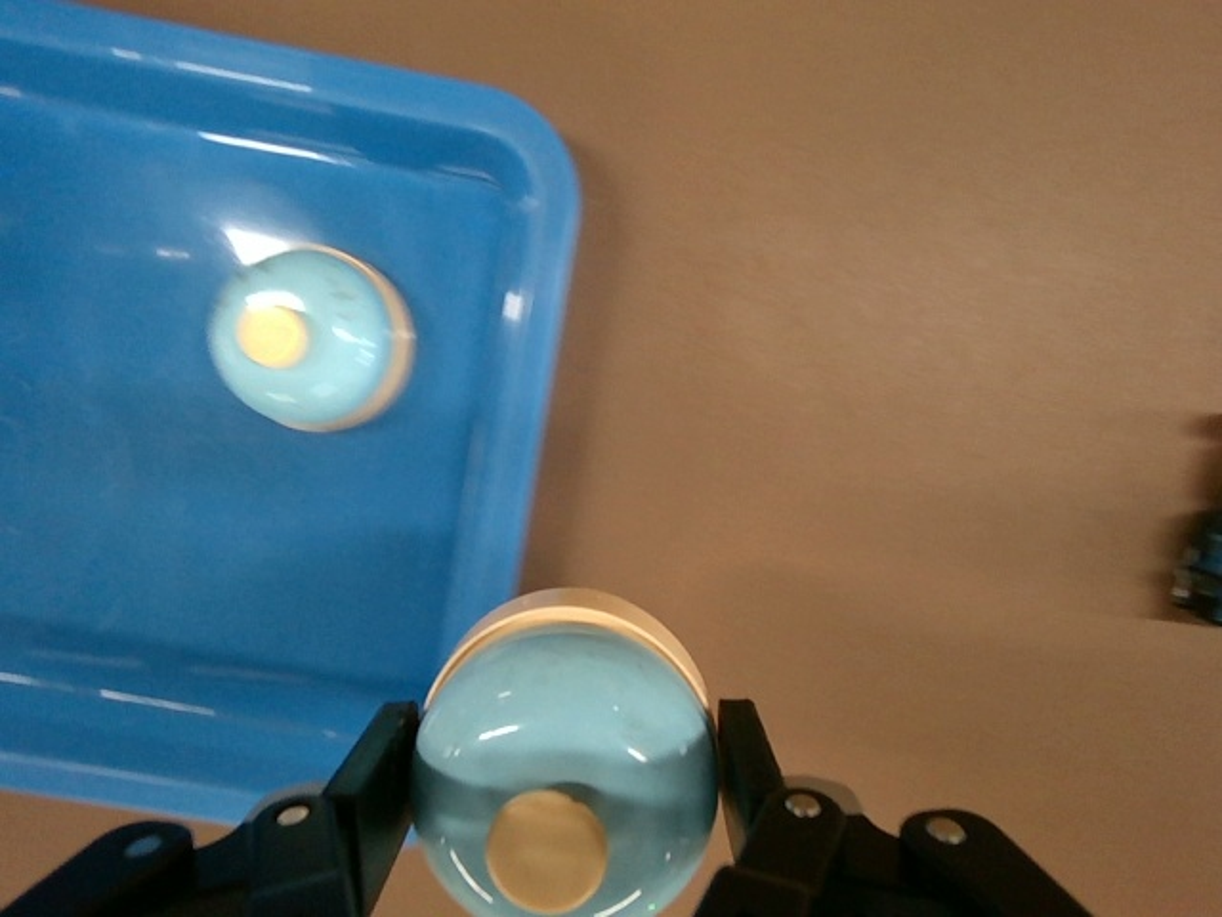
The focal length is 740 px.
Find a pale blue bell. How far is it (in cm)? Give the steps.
Pixel: (564, 767)
Opposite edges: (415, 752), (715, 752)
Size in the image = 715 - 415 = 300 px
Real size: about 5.4 cm
Depth = focal length * real size / size in the image = 740 * 5.4 / 300 = 13.3 cm
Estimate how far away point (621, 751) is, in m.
0.124
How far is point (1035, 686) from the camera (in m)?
0.286
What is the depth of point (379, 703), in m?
0.283
